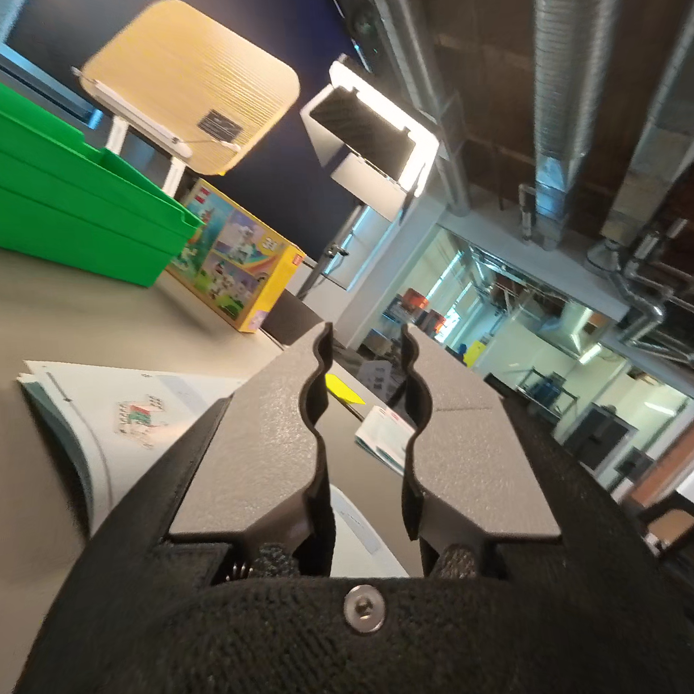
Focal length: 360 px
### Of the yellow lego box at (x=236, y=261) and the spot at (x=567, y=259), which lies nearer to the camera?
the yellow lego box at (x=236, y=261)

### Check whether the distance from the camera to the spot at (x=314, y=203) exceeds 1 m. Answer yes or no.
yes

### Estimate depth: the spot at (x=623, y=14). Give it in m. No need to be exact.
roughly 2.4 m

